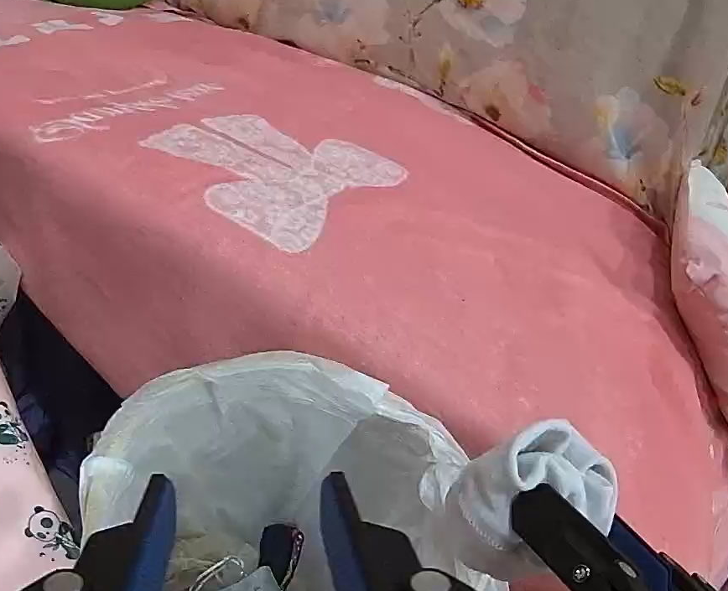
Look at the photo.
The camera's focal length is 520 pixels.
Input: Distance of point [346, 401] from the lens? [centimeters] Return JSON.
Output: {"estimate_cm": 36.0}
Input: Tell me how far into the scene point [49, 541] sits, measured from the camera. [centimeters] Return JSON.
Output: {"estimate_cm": 21.2}
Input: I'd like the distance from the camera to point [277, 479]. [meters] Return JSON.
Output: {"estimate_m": 0.419}
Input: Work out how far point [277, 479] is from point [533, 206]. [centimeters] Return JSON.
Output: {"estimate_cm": 50.1}
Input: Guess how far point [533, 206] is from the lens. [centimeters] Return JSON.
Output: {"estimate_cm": 69.0}
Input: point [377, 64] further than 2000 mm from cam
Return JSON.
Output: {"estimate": false}
